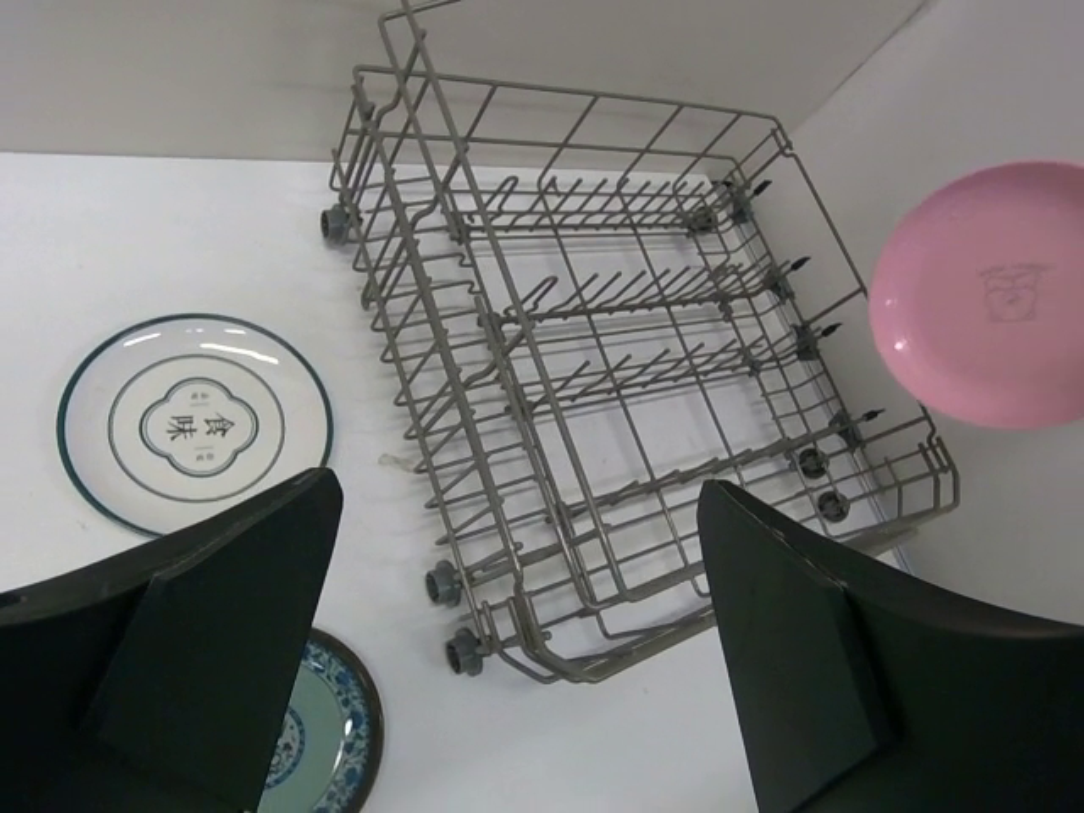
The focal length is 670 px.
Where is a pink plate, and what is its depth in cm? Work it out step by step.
Location: (976, 295)
Edges: (977, 173), (977, 422)
Span in pixels = 422 − 173 = 249 px
Physical span ≈ 19.0 cm
Distance = focal length × physical span ÷ span in pixels = 670 × 19.0 ÷ 249 = 51.1 cm
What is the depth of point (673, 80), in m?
0.682
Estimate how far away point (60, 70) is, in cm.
45.7
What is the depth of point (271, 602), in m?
0.115
